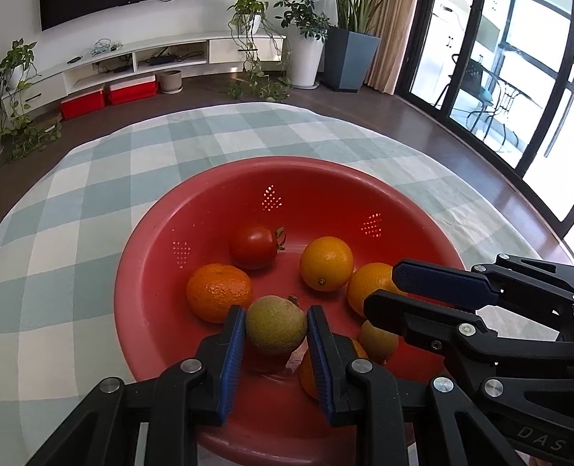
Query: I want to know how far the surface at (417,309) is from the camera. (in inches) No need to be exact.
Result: 4 inches.
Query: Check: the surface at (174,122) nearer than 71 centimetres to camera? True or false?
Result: True.
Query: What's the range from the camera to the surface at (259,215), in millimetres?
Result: 201 millimetres.
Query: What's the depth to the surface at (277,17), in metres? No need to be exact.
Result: 1.55 metres.
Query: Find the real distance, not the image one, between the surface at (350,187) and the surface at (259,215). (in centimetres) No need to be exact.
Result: 7 centimetres.
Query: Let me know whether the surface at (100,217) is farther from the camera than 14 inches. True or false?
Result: False.
